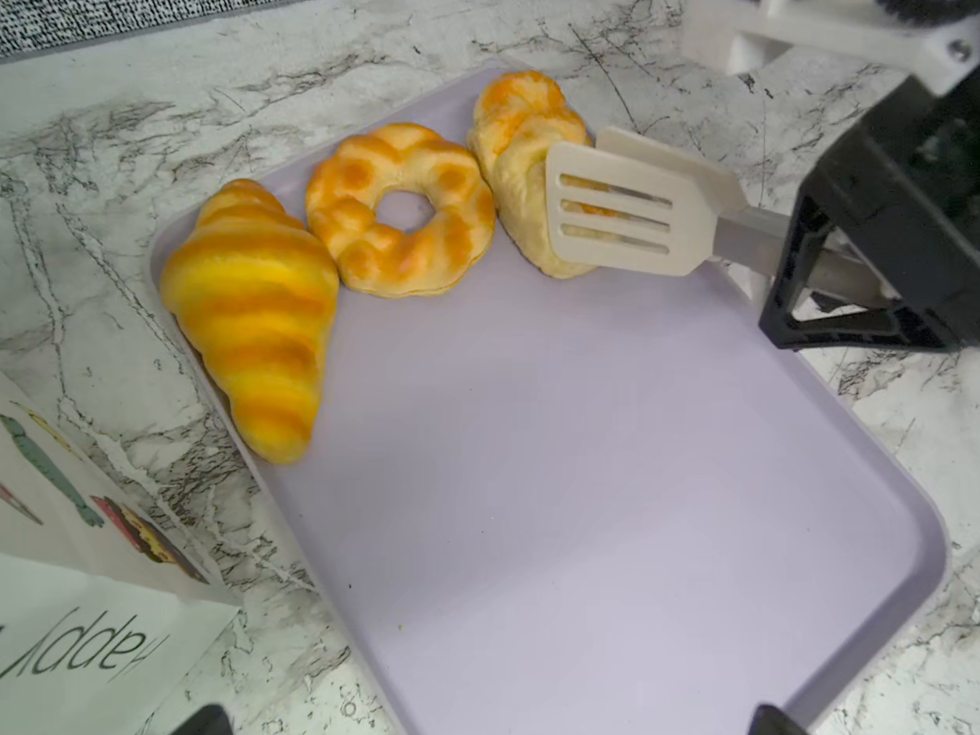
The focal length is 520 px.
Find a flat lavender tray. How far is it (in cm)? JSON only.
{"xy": [605, 525], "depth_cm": 26.0}
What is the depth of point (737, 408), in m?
0.28
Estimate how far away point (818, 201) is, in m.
0.14
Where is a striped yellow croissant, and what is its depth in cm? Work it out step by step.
Position in the image: (252, 314)
Opposite edges: (205, 207), (320, 403)
Span in pixels = √((320 - 205)² + (403 - 207)²) = 227 px
Physical span ≈ 11.1 cm
Distance = focal length · physical span / span in pixels = 520 · 11.1 / 227 = 25.4 cm
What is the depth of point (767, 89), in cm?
37.1
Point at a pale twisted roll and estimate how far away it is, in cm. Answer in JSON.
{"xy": [523, 160], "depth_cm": 28.4}
